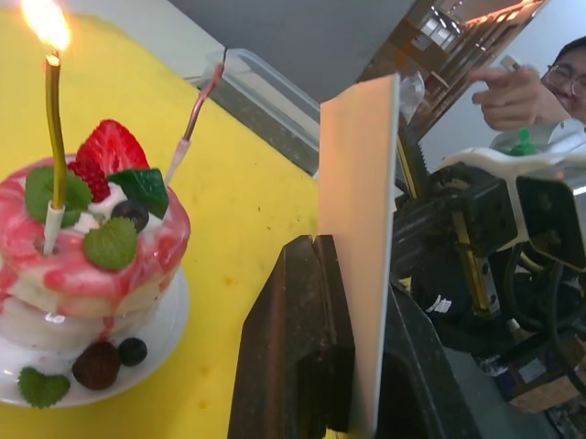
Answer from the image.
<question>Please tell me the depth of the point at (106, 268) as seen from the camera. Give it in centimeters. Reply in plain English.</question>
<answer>The point at (106, 268) sits 12.9 cm from the camera.</answer>
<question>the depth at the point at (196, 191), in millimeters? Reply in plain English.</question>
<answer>The estimated depth of the point at (196, 191) from the camera is 283 mm.</answer>
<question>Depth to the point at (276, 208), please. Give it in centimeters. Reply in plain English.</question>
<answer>In this image, the depth of the point at (276, 208) is roughly 33.2 cm.</answer>
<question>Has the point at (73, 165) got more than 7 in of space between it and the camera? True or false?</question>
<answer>false</answer>
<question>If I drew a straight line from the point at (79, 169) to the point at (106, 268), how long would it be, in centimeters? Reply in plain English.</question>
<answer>The point at (79, 169) and the point at (106, 268) are 3.6 cm apart.</answer>
